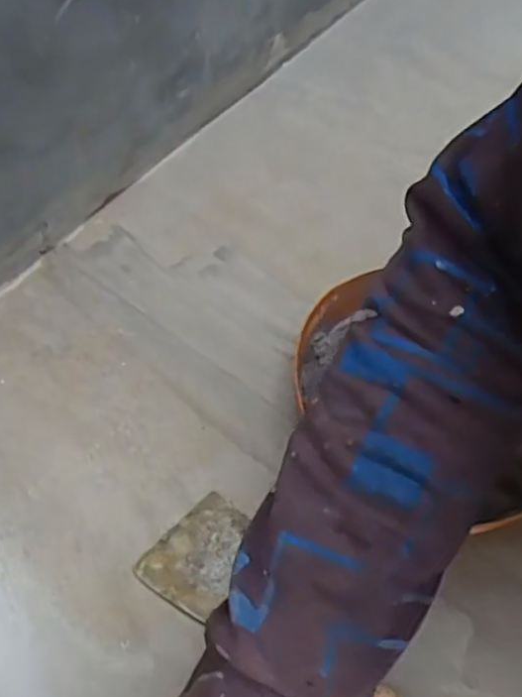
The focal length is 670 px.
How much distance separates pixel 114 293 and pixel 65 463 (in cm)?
13.9

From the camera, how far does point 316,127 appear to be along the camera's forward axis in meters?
0.628

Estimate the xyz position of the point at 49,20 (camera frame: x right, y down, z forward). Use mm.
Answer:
(-127, -194, 394)

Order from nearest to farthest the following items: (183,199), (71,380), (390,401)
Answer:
(390,401) < (71,380) < (183,199)

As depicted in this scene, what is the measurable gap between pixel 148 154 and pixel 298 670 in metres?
0.424

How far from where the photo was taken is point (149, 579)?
0.367 meters

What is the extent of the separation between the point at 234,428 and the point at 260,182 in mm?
237

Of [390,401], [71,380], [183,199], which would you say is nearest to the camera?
[390,401]

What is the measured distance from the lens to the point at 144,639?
0.352 m

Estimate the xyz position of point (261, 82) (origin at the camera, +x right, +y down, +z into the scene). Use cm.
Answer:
(-0.3, -25.4, 66.0)

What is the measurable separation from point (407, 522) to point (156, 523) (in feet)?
0.548

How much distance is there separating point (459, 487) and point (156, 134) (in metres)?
0.384

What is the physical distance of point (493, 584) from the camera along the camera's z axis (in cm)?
38.9

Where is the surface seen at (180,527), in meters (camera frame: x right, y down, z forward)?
(-0.048, 0.106, 0.387)

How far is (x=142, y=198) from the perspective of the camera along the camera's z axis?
54.3 cm

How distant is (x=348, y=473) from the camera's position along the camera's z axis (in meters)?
0.282

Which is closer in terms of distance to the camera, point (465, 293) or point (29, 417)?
point (465, 293)

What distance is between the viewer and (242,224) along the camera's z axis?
54.3cm

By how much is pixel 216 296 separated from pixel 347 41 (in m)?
0.375

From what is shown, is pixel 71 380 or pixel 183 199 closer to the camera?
pixel 71 380

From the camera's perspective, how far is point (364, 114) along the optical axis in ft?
2.127

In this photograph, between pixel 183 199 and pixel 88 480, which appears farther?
pixel 183 199

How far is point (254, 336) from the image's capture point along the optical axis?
48.1cm
